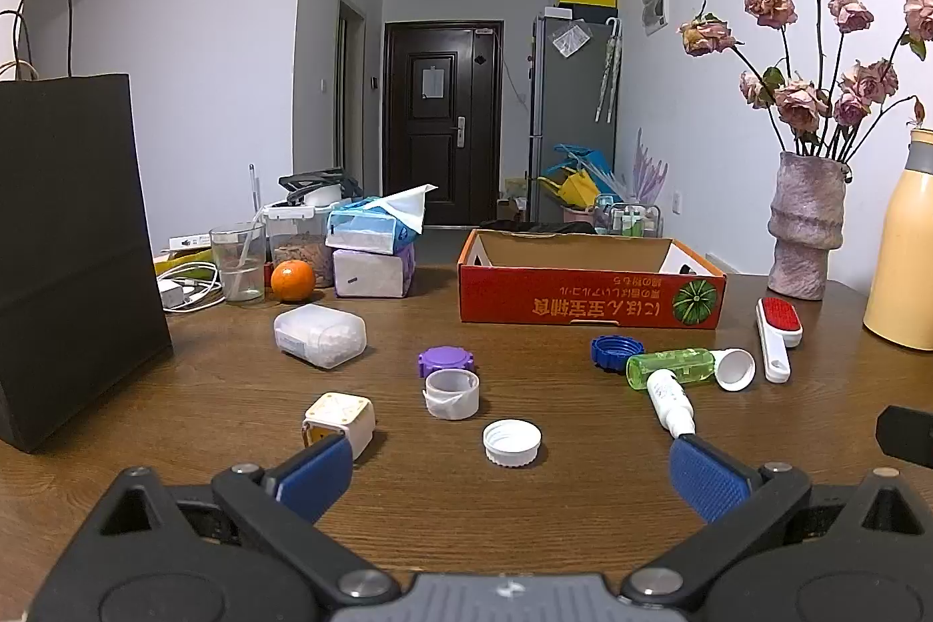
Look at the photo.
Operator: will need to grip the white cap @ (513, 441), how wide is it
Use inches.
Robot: 1.6 in
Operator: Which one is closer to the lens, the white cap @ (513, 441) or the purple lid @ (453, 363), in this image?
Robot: The white cap is closest.
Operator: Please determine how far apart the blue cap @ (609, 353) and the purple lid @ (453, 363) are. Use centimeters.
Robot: About 14.9 cm.
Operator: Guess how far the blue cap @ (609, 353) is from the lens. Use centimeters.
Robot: Approximately 47.7 cm.
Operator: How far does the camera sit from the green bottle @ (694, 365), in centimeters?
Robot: It's 45.4 cm away.
